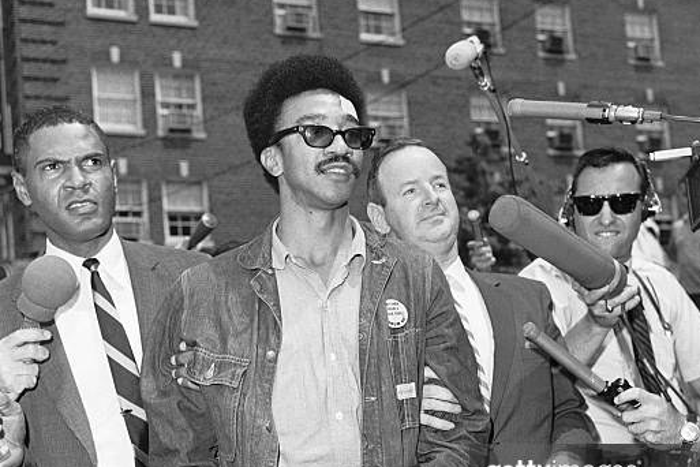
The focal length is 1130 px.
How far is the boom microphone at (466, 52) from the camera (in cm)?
362.5
